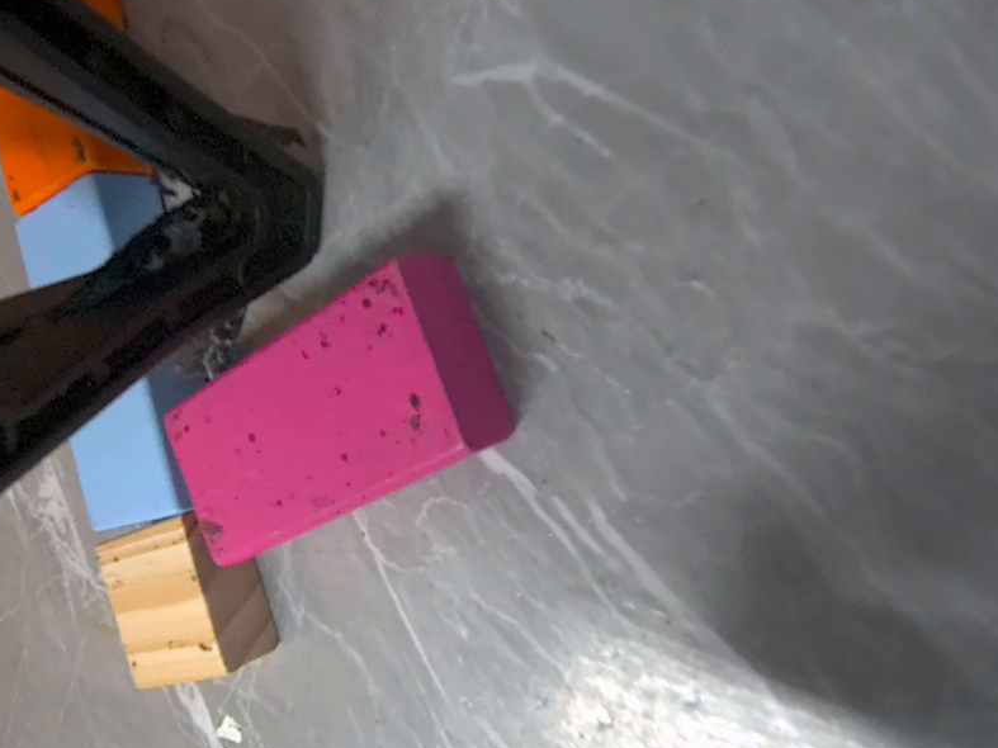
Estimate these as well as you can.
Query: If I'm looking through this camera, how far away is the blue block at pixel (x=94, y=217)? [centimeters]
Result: 16 centimeters
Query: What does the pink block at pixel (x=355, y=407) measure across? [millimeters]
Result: 28 millimeters
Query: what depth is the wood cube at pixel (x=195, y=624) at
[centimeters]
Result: 16 centimeters
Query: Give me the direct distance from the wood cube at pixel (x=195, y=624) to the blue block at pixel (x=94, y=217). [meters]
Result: 0.07 meters
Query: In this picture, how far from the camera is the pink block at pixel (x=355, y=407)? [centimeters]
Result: 13 centimeters
